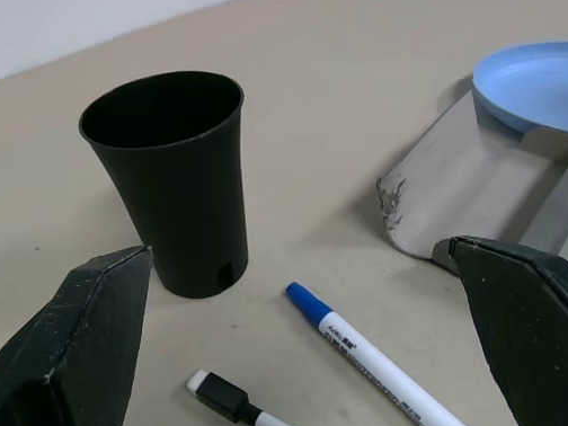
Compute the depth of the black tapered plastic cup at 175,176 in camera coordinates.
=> 193 millimetres or so.
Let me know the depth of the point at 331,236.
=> The depth is 285 millimetres.
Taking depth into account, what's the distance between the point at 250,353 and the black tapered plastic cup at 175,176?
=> My estimate is 96 millimetres.
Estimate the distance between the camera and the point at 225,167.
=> It's 209 millimetres away.
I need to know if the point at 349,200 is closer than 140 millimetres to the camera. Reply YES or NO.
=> NO
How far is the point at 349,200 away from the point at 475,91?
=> approx 168 millimetres
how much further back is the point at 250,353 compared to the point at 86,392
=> 158 millimetres farther.
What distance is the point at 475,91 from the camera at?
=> That's 386 millimetres.
